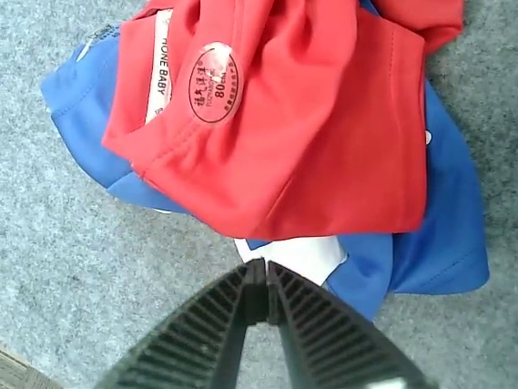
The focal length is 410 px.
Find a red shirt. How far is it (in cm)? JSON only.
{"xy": [300, 135], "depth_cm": 16.8}
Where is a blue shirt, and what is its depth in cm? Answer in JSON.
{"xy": [446, 244], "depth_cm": 22.5}
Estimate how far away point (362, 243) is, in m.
0.22
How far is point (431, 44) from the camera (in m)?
0.23
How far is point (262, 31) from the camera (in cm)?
18.7
